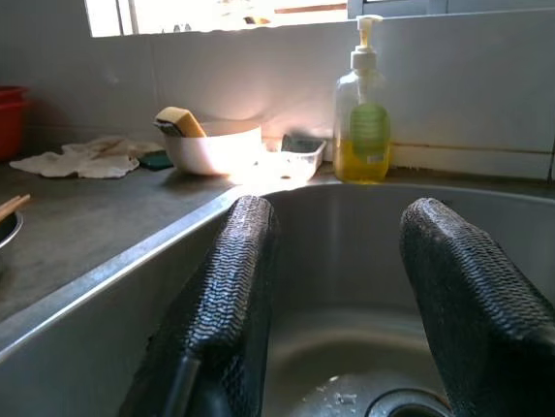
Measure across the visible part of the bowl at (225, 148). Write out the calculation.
Actual size ≈ 12.3 cm
Endpoints: (166, 148), (261, 148)
Apparent size = 261 − 166 = 95 px
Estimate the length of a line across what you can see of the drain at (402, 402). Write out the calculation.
Actual size ≈ 7.2 cm
Endpoints: (374, 402), (443, 402)
Apparent size = 443 − 374 = 69 px
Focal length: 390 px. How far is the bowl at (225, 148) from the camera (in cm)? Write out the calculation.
Depth = focal length × actual size ÷ apparent size = 390 × 12.3 ÷ 95 = 50.5 cm
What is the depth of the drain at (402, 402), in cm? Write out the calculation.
Depth = focal length × actual size ÷ apparent size = 390 × 7.2 ÷ 69 = 40.7 cm
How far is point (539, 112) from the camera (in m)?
0.445
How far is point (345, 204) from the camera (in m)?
0.483
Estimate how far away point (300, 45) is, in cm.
53.1
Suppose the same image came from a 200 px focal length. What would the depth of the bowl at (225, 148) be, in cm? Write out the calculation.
Depth = focal length × actual size ÷ apparent size = 200 × 12.3 ÷ 95 = 25.9 cm
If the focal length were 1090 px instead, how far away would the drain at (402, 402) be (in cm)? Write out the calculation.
Depth = focal length × actual size ÷ apparent size = 1090 × 7.2 ÷ 69 = 113.7 cm
